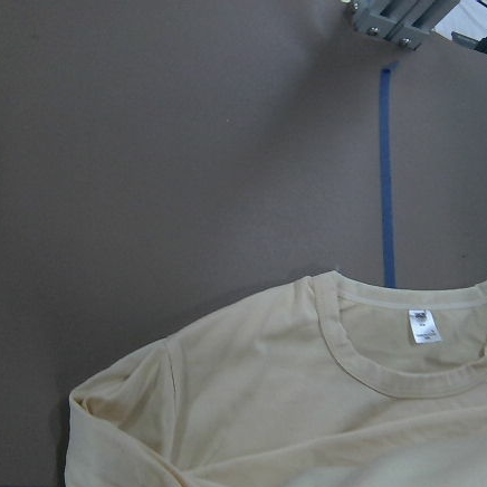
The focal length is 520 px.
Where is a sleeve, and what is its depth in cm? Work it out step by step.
Pixel: (125, 486)
Endpoints: (65, 472), (172, 441)
Apparent size = sqrt((172 - 65)^2 + (472 - 441)^2) = 111 px
Physical size: about 6.2 cm
Distance from the camera = focal length * physical size / apparent size = 520 * 6.2 / 111 = 29.0 cm
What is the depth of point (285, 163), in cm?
39.3
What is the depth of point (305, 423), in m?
0.344
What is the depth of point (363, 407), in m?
0.360
